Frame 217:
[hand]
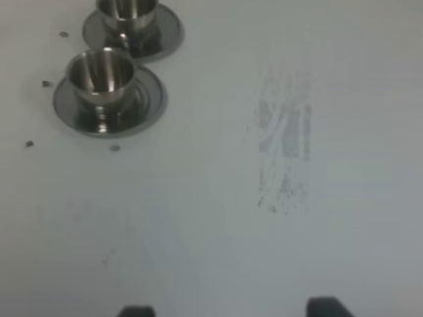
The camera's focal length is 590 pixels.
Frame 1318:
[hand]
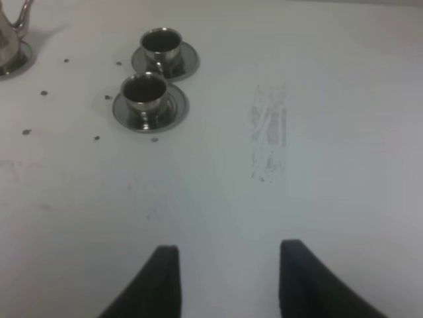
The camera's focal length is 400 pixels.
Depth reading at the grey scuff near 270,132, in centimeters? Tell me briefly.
That's 50.1 centimetres.
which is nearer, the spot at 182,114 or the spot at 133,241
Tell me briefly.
The spot at 133,241, I think.
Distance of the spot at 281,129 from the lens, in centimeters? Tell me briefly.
Roughly 50.4 centimetres from the viewpoint.
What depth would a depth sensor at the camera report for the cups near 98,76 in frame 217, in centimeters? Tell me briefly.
Depth: 51.4 centimetres.
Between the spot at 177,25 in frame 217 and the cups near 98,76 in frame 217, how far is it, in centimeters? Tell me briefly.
About 12.5 centimetres.
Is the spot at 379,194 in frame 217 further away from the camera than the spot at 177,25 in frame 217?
No.
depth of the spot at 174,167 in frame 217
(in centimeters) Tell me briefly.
Roughly 48.2 centimetres from the viewpoint.
